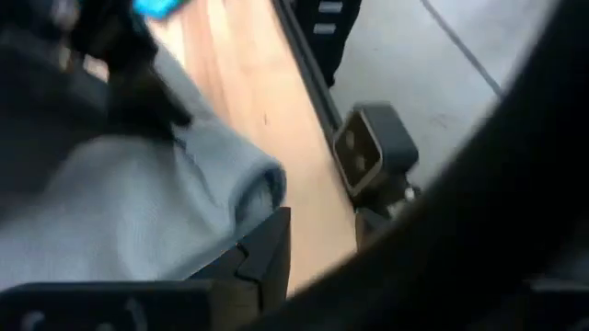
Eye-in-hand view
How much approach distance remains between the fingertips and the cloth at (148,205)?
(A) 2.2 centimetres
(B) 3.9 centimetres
(B) 3.9 centimetres

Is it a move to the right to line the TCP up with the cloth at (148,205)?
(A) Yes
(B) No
(B) No

